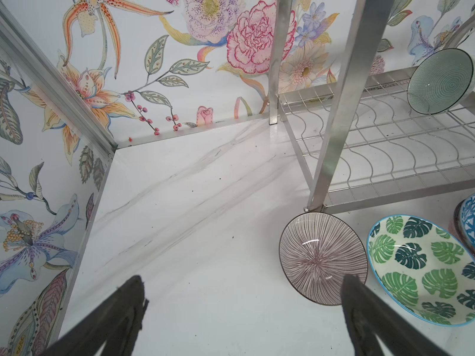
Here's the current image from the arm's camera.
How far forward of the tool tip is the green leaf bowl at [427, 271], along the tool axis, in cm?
Roughly 12.9 centimetres
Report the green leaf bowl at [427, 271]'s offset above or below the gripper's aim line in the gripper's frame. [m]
0.154 metres down
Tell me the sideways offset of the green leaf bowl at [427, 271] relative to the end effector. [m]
0.262 metres right
